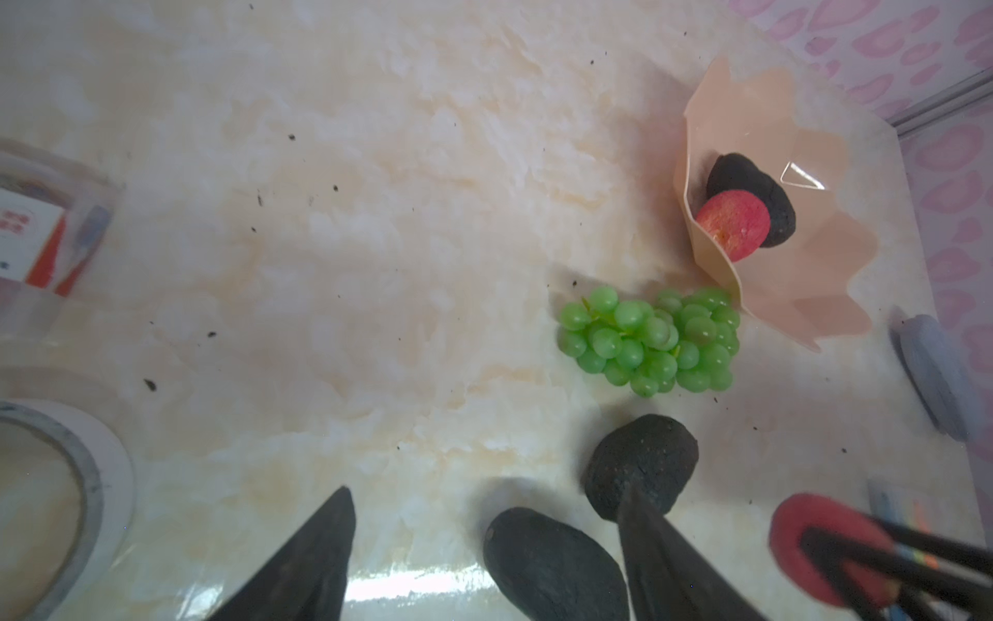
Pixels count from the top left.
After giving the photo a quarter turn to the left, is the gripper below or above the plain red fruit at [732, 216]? below
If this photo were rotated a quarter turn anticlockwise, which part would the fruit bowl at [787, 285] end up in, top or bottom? top
